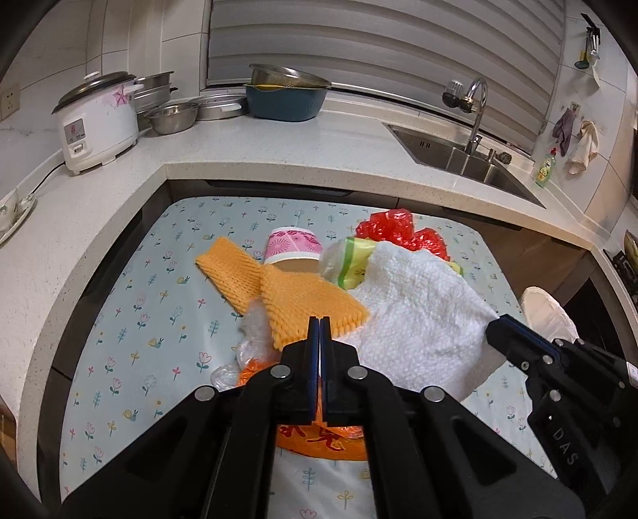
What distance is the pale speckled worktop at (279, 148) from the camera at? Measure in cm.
approximately 48.1 centimeters
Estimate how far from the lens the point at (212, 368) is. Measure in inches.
approximately 8.9 inches
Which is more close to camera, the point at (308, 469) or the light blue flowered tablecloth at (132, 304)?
the point at (308, 469)
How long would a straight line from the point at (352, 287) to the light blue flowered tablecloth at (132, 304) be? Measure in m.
approximately 0.299 meters
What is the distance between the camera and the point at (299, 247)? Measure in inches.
approximately 12.6 inches
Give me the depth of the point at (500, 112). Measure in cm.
approximately 78.1 centimeters
